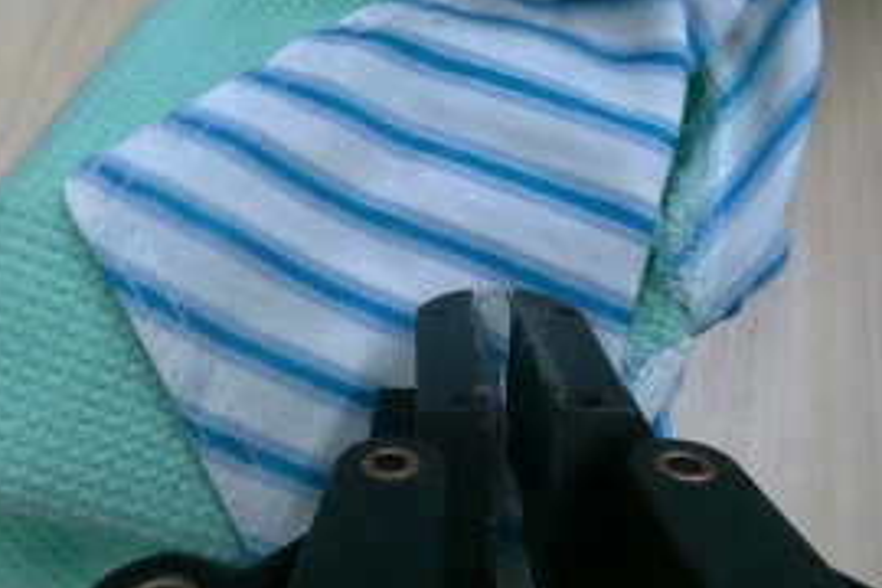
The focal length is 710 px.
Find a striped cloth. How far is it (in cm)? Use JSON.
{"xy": [462, 145], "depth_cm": 10.7}
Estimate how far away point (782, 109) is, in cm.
11.5
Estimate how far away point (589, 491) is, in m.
0.075
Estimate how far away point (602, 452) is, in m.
0.074
